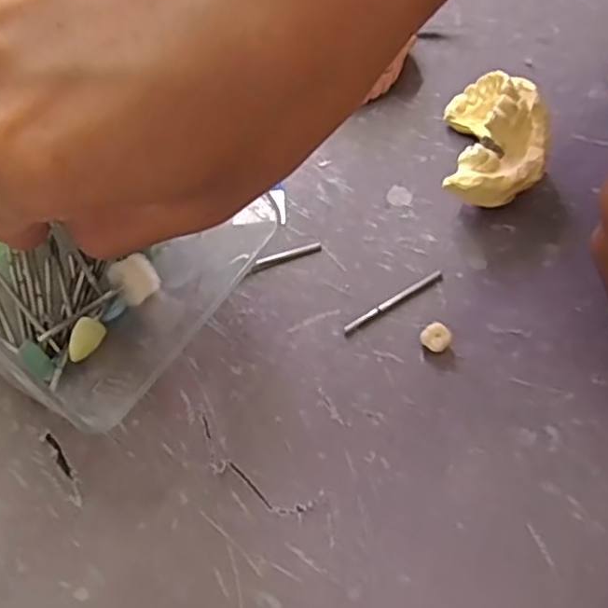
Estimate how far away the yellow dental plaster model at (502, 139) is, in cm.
26.7
